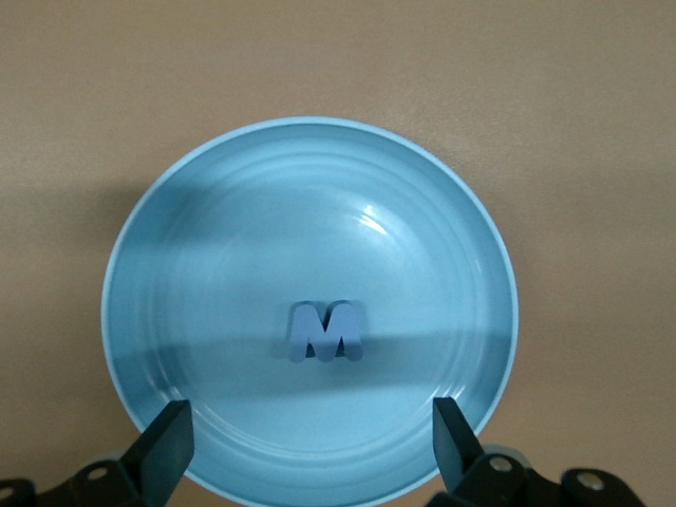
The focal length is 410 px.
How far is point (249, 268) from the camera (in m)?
0.210
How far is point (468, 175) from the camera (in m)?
0.211
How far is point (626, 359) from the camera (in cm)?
22.9
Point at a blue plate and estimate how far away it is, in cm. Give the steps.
Position in the image: (211, 265)
Edge pixels: (101, 312), (518, 312)
Size in pixels = 518 - 101 = 417 px
Real size ≈ 19.6 cm
Depth = focal length × real size / size in pixels = 410 × 19.6 / 417 = 19.3 cm
